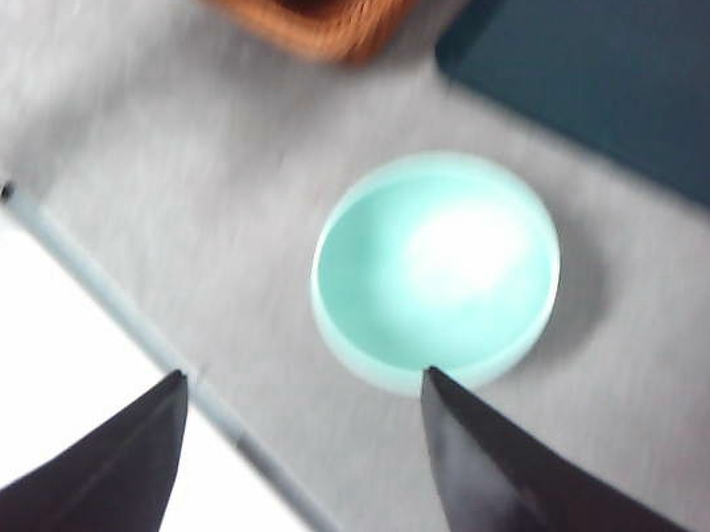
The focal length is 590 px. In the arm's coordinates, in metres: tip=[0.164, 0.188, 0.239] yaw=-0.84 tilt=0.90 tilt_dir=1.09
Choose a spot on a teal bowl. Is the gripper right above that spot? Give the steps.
Teal bowl: pixel (434, 272)
Spot straight below the gripper: (473, 476)
Error right in the picture ≈ -0.008 m
Error up in the picture ≈ 0.111 m
Picture right, in the arm's axes = (cos(yaw), sin(yaw)) = (cos(-0.84), sin(-0.84)) = (0.667, -0.745)
Picture up, in the arm's axes = (-sin(yaw), cos(yaw)) = (0.745, 0.667)
Move = error right × picture right + error up × picture up = -0.008 × (0.667, -0.745) + 0.111 × (0.745, 0.667) = (0.077, 0.080) m
New position = tip + move = (0.164, 0.188) + (0.077, 0.080) = (0.241, 0.268) m
Length of the move = √(0.077² + 0.080²) = 0.111 m
Lined up (within 0.02 m)? 0.111 ≥ 0.02, so no
